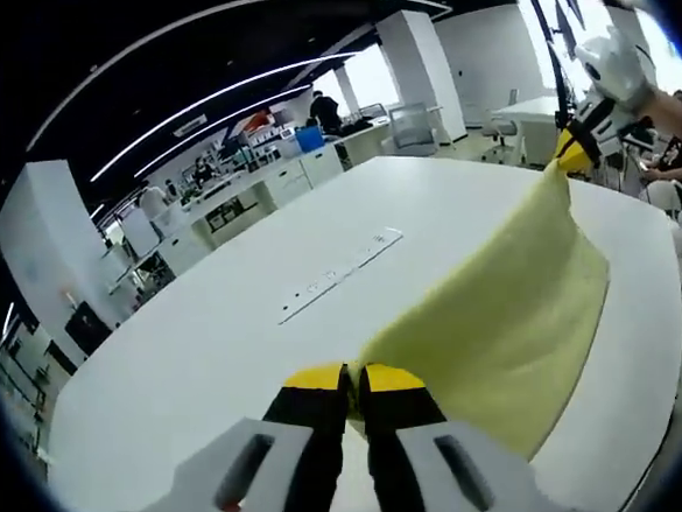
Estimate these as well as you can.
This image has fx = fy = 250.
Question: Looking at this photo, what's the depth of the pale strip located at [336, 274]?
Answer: 17.9 inches.

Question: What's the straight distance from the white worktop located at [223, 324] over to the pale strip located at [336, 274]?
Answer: 10.2 inches.

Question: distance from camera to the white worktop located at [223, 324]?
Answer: 17.9 inches.

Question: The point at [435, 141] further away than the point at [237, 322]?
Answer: Yes.

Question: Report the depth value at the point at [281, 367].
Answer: 12.5 inches.

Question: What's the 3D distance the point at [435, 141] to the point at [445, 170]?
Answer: 78.8 inches.

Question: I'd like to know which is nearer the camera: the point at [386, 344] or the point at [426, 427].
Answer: The point at [426, 427].

